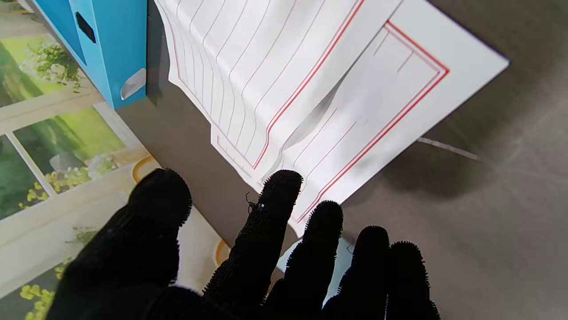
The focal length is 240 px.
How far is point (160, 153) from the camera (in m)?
0.552
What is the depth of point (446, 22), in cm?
10.6
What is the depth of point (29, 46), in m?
0.631
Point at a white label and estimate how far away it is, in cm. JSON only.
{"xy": [133, 83], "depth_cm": 35.9}
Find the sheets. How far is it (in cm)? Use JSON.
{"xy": [310, 88], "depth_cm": 17.4}
